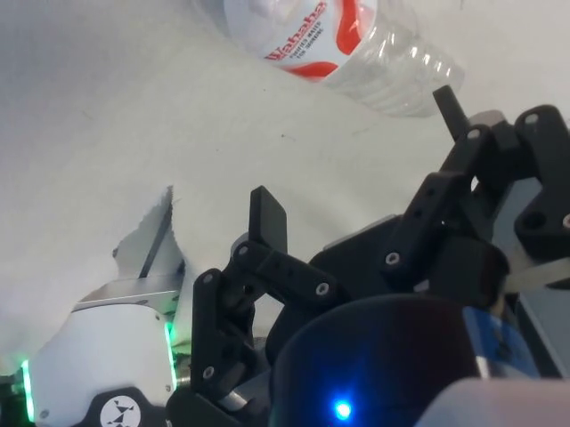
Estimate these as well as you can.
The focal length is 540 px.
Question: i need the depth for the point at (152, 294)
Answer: Its depth is about 0.581 m.

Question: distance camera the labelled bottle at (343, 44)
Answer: About 0.285 m from the camera.

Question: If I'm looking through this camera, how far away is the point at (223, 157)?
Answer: The point at (223, 157) sits about 0.442 m away.

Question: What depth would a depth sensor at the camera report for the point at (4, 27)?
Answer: That's 0.285 m.

